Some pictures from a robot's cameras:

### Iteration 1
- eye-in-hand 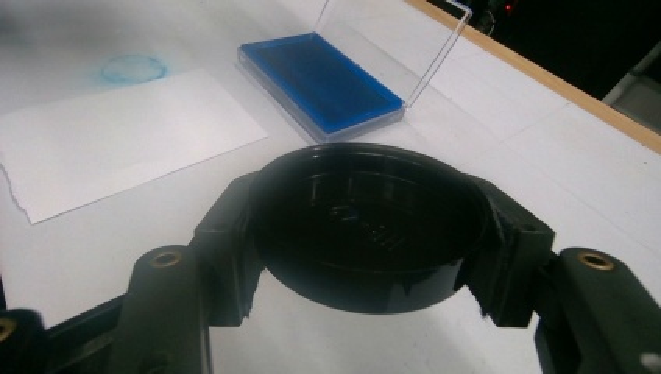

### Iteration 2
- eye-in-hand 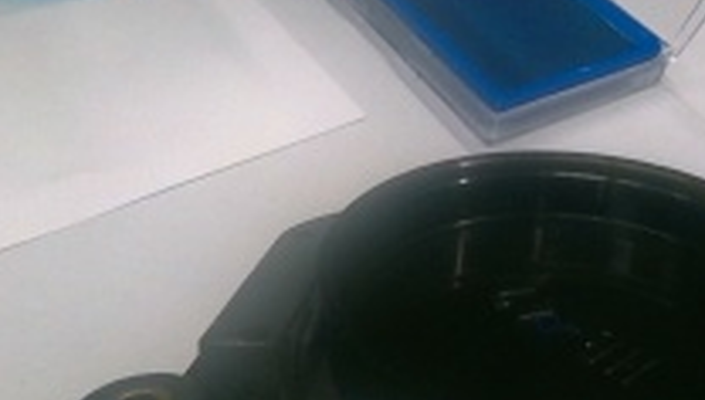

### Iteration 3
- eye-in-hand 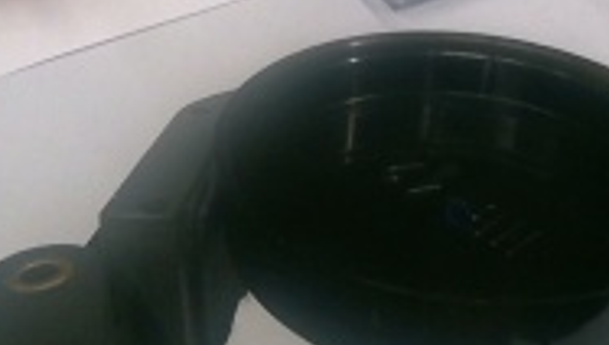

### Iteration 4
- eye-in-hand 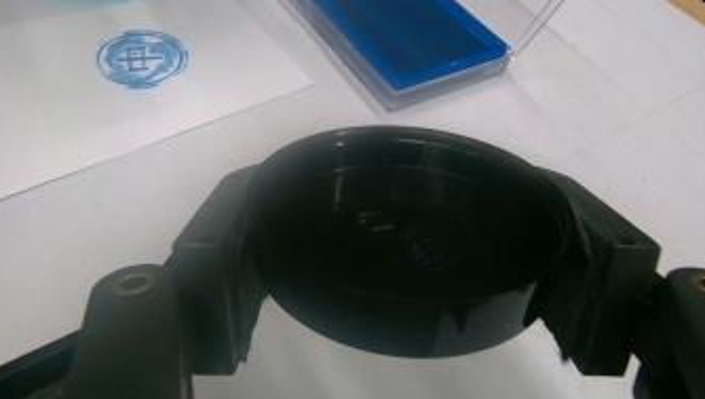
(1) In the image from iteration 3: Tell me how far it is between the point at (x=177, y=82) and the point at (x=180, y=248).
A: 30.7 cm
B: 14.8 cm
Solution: B: 14.8 cm
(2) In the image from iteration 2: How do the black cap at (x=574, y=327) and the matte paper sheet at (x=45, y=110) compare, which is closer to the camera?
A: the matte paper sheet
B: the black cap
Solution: B: the black cap
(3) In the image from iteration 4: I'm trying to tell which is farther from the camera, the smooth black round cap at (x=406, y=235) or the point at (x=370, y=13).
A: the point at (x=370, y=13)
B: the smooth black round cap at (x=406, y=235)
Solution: A: the point at (x=370, y=13)
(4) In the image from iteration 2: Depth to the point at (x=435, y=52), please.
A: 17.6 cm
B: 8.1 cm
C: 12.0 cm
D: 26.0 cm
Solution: D: 26.0 cm
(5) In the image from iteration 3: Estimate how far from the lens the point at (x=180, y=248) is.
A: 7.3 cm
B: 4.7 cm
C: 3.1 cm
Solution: A: 7.3 cm
